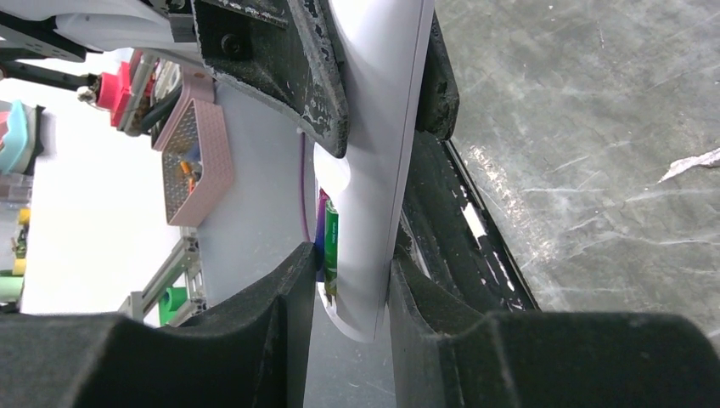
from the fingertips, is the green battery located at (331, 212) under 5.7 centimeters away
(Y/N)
Y
